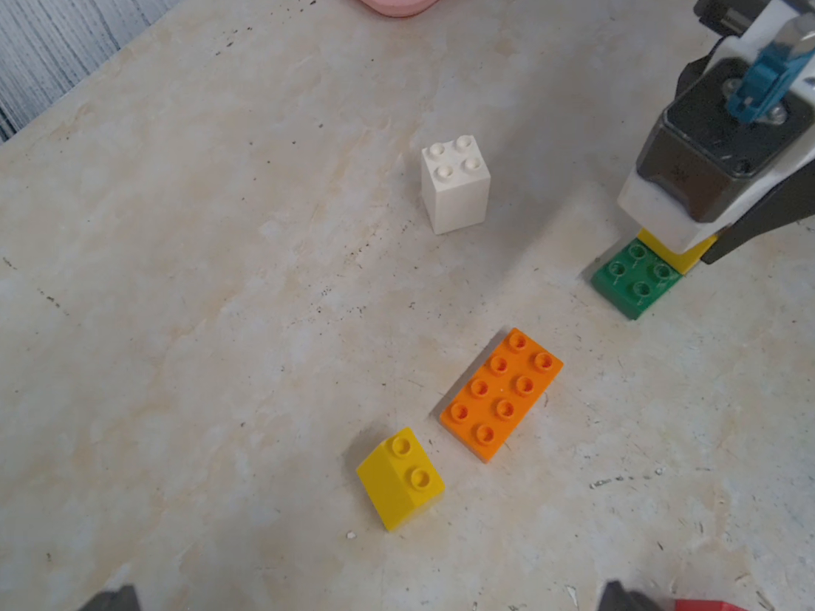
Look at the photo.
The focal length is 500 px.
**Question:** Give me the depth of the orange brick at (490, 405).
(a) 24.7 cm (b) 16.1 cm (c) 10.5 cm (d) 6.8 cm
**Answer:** a

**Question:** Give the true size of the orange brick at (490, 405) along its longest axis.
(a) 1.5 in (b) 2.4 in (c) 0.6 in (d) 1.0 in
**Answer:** b

